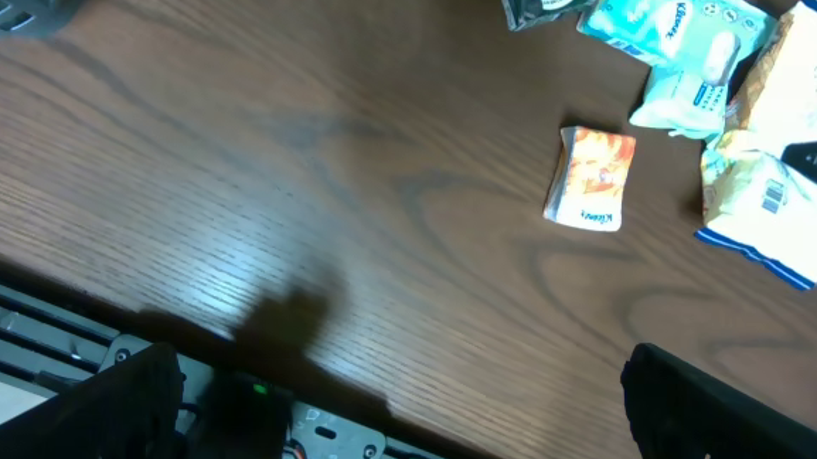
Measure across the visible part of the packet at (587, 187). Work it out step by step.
True span ≈ 7.0 cm
Endpoints: (580, 227), (599, 132)
Span in the image = sqrt((599 - 580)^2 + (227 - 132)^2) = 97 px
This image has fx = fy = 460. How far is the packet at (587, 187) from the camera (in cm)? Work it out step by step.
Distance from the camera = focal length * true span / span in the image = 460 * 7.0 / 97 = 33.2 cm
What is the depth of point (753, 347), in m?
0.405
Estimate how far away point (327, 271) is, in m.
0.344
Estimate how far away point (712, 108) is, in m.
0.345
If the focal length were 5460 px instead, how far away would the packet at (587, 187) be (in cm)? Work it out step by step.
Distance from the camera = focal length * true span / span in the image = 5460 * 7.0 / 97 = 394.0 cm
